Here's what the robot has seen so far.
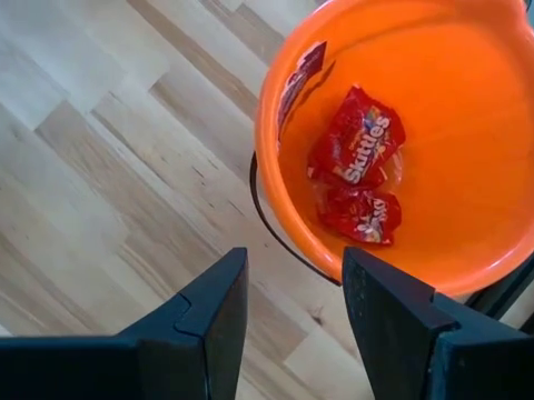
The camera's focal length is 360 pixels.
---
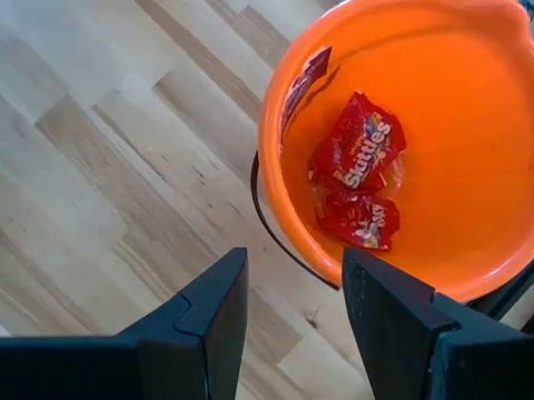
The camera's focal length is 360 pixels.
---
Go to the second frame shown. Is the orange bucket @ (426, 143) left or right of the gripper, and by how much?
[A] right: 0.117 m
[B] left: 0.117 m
[A]
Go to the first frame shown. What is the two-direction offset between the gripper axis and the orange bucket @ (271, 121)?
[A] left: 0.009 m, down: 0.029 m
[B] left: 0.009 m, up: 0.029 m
[B]
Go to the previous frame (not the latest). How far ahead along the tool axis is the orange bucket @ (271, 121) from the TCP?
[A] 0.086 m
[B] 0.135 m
[A]
